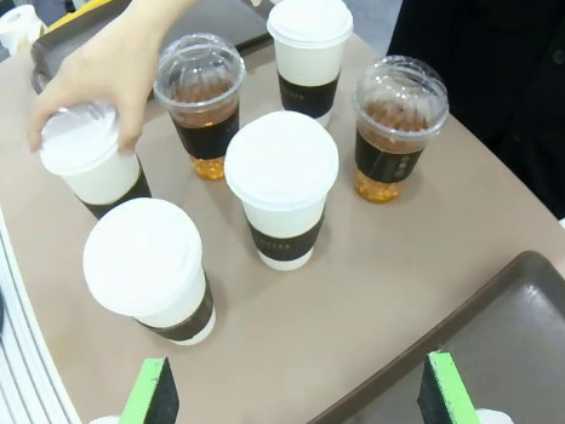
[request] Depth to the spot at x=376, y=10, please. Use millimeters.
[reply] The camera is 2157 mm from the spot at x=376, y=10.
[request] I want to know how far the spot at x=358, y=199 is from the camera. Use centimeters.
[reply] Roughly 51.0 cm from the viewpoint.
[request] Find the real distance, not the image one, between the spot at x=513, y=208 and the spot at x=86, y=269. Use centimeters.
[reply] Looks like 47.9 cm.
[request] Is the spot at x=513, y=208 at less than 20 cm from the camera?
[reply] No
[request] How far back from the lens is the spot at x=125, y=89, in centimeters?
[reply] Approximately 28.4 cm.
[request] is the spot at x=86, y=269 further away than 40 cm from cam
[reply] No
